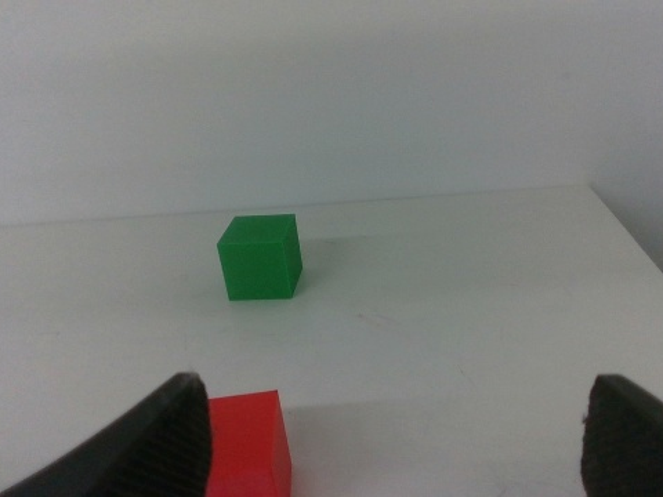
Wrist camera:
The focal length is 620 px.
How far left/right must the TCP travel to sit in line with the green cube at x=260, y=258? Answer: Approximately 8.6 cm to the left.
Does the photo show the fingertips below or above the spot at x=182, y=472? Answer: In the photo, the fingertips are above the spot at x=182, y=472.
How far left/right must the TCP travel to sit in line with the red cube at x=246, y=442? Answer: Approximately 5.7 cm to the left.
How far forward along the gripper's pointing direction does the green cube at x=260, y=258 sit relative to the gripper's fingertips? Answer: I'd say 33.7 cm.
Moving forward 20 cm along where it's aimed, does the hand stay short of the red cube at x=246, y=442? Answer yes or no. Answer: No
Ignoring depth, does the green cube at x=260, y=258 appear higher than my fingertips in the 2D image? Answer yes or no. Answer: Yes.
